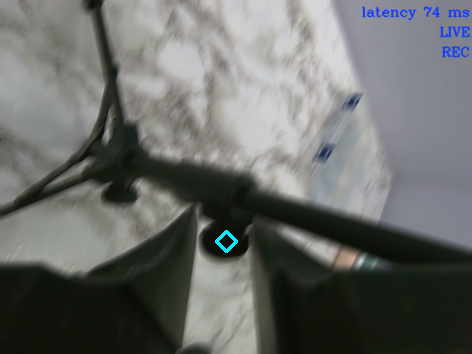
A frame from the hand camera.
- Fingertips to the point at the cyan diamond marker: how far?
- about 2.8 centimetres
